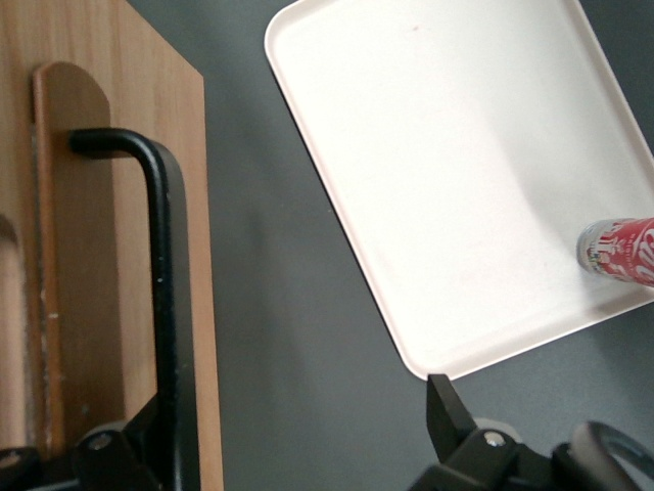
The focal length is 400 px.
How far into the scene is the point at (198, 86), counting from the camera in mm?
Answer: The point at (198, 86) sits about 250 mm away.
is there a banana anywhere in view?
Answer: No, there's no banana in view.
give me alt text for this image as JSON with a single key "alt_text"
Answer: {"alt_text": "Wrist camera view of a wooden panel with a black bar handle beside a white tray holding a red and white can on a grey surface"}
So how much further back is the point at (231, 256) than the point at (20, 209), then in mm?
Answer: That's about 294 mm.
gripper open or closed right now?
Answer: Open, jaws apart
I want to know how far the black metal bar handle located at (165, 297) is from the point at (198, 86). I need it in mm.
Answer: The distance is about 183 mm.
